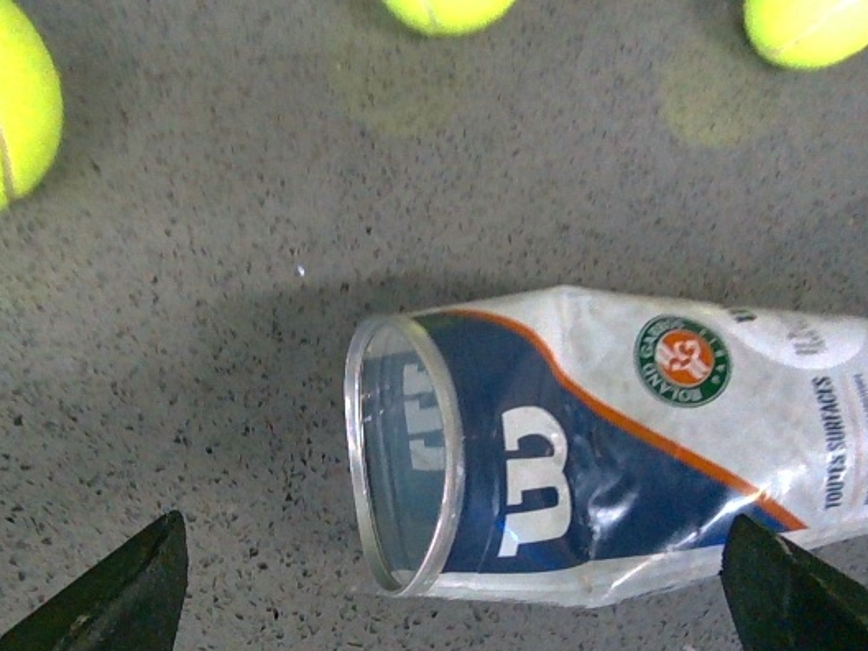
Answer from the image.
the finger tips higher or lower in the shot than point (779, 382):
lower
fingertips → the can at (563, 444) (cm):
7.8
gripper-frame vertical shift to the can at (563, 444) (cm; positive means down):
2.5
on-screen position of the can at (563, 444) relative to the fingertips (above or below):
above
